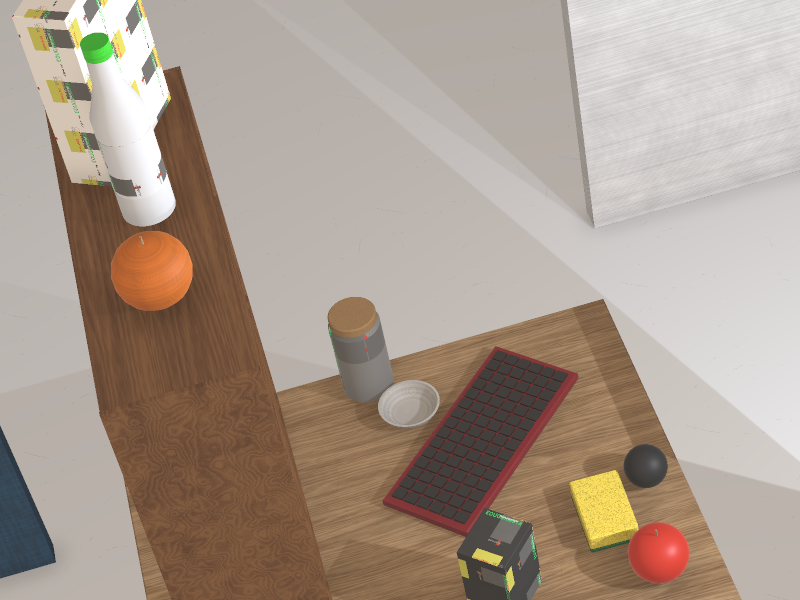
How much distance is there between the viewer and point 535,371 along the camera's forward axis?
2788 millimetres

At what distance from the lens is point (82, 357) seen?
153.30 inches

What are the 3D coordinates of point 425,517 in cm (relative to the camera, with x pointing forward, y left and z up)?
(264.7, -3.3, -28.2)

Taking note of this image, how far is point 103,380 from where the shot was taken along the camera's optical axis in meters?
2.060

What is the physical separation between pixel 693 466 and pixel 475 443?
867mm

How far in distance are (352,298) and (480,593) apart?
0.470 meters

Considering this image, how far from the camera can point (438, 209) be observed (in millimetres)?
4031

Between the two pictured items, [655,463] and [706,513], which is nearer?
[655,463]

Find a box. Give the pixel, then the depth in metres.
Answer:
(499, 559), 2.447 metres

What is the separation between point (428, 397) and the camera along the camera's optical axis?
2796mm

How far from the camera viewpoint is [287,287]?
3.942 m

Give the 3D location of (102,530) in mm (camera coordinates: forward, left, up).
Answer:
(3582, 521, -404)

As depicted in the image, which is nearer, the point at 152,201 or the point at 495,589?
the point at 152,201

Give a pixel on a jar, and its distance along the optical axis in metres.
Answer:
[360,349], 2.737 metres

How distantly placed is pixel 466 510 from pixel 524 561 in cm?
16.9

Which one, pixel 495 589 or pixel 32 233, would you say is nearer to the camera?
pixel 495 589

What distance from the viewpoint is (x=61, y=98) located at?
7.183ft

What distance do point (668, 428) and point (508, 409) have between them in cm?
86.3

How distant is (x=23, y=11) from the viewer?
2124 millimetres
